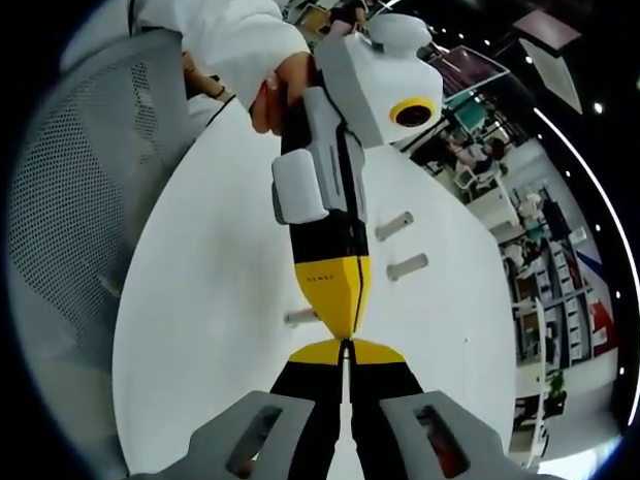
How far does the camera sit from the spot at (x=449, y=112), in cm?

129.6

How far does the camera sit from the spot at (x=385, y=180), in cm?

43.4

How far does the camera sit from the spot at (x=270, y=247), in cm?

24.4

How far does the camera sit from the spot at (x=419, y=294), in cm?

34.3

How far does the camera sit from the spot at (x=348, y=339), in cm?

10.6

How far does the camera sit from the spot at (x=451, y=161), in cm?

191.4

